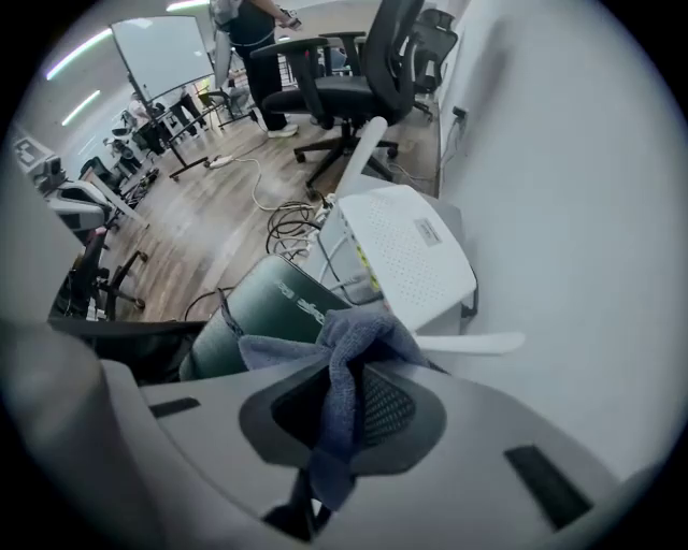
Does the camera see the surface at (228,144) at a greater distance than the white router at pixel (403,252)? Yep
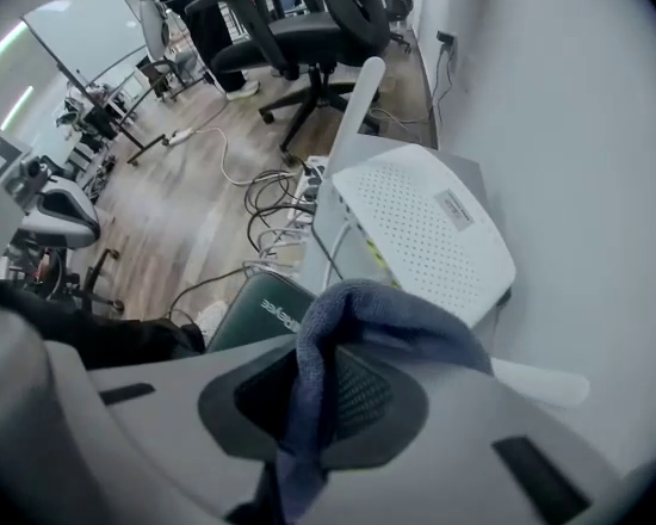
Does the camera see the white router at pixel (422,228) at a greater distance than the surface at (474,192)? Nope
